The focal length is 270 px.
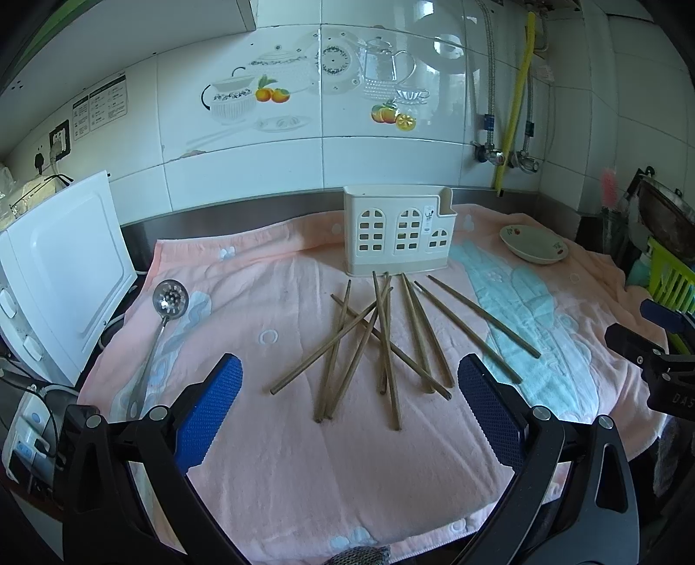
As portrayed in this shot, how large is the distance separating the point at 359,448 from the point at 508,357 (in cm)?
22.2

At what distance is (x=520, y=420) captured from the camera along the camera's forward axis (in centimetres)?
6.2

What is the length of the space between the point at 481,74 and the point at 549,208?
1.395ft

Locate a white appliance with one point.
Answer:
[57, 270]

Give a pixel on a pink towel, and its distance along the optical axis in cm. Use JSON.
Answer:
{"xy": [304, 456], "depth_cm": 20.4}

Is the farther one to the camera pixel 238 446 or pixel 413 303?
pixel 413 303

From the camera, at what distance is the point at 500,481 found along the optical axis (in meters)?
0.166

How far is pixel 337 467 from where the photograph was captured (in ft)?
0.643

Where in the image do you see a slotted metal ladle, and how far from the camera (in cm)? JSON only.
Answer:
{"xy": [159, 330], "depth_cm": 32.9}

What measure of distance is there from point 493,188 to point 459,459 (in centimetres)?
64.4

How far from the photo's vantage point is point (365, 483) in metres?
0.183

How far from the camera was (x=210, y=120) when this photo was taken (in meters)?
0.391

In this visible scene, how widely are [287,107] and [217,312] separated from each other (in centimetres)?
38.8

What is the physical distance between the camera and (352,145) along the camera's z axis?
0.492 metres

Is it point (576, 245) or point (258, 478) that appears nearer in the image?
point (258, 478)

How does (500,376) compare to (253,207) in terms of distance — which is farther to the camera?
(253,207)

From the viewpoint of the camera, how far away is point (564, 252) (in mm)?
487

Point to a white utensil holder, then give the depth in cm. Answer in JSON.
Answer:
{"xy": [398, 237], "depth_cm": 42.9}

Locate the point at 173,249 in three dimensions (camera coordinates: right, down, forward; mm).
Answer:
(-365, -65, 463)

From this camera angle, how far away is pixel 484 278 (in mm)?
456

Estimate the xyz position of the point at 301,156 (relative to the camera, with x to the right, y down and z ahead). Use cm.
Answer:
(-9.6, -24.5, 48.2)
